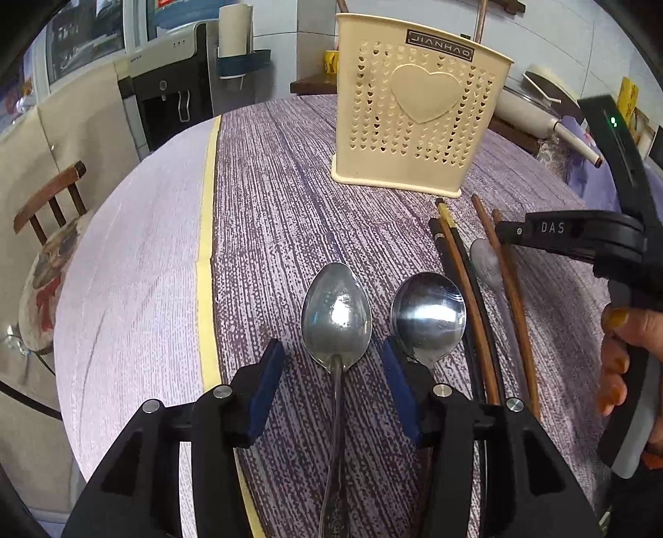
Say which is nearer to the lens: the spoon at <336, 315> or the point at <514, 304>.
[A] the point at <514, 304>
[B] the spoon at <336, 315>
B

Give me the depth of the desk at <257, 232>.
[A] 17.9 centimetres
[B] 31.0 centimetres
A

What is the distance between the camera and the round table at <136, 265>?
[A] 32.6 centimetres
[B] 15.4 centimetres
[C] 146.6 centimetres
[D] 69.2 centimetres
B

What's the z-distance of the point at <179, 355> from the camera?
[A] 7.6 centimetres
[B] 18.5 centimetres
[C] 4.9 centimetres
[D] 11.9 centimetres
D

